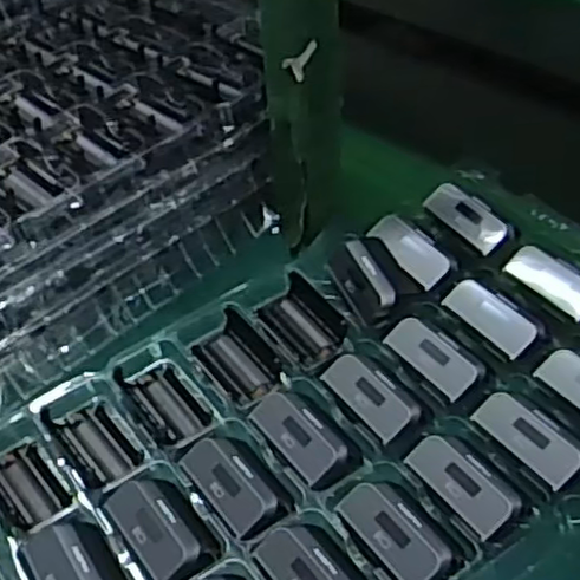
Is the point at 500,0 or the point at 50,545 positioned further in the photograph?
the point at 500,0

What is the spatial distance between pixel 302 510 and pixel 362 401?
3.49 inches

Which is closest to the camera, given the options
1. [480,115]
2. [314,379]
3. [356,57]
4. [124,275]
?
[314,379]

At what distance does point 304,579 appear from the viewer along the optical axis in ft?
1.487

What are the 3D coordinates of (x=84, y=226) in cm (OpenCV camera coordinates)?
(-14.9, -4.5, 58.9)

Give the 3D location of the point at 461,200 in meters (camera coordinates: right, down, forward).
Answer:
(0.141, -0.072, 0.687)

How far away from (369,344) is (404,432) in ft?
0.306

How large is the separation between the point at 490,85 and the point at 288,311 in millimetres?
390

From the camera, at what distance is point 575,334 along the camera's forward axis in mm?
578

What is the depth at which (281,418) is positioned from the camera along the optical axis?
544 millimetres

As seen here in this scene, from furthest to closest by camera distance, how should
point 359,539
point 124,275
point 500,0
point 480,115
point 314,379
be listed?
point 500,0 → point 480,115 → point 124,275 → point 314,379 → point 359,539

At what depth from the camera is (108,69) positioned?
2.382ft

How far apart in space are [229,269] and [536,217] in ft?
0.837

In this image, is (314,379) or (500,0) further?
(500,0)

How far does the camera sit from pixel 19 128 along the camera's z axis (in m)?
0.649

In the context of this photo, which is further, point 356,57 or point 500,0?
point 500,0

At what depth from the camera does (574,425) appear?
21.06 inches

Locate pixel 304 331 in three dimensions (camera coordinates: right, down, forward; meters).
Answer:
(0.011, 0.033, 0.620)

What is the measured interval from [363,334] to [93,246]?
0.707 feet

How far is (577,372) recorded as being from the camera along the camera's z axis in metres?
0.549

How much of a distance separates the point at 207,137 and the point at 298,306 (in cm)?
14.7

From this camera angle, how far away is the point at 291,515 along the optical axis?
508mm

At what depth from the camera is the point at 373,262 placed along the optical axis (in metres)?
0.627
